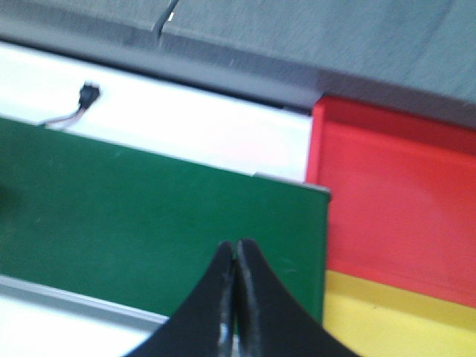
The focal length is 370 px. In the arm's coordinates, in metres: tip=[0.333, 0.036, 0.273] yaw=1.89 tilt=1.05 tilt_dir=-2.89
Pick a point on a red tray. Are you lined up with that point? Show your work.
Red tray: pixel (397, 170)
Going straight down, the gripper lands: below the picture
Gap right in the picture: about 0.231 m
Gap up in the picture: about 0.253 m
Picture right, in the arm's axes = (cos(yaw), sin(yaw)) = (cos(1.89), sin(1.89)) = (-0.314, 0.949)
Picture up, in the arm's axes = (-sin(yaw), cos(yaw)) = (-0.949, -0.314)
Move = gap right * picture right + gap up * picture up = 0.231 * (-0.314, 0.949) + 0.253 * (-0.949, -0.314) = (-0.313, 0.140) m
Target = tip + move = (0.333, 0.036) + (-0.313, 0.140) = (0.020, 0.176) m
Length of the move = sqrt((-0.313)^2 + 0.140^2) = 0.343 m
Lined up (within 0.02 m)? 0.343 >= 0.02, so no
